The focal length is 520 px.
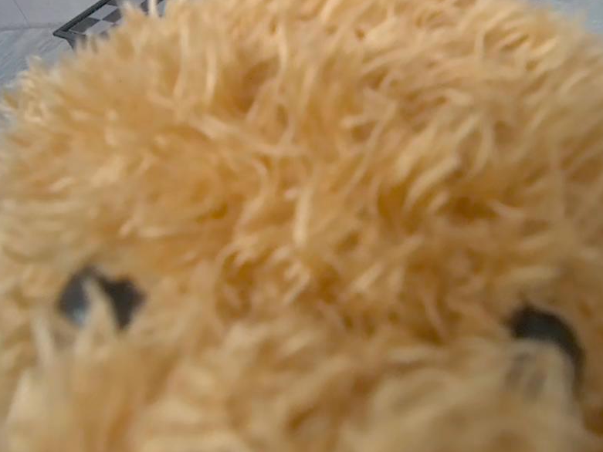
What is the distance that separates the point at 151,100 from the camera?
2.95 inches

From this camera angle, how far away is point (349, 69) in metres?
0.071

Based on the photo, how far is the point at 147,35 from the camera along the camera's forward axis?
8.2cm

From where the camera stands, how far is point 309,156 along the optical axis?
0.067 meters

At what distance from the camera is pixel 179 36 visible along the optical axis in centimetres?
8.0

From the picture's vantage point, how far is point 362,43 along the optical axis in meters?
0.074
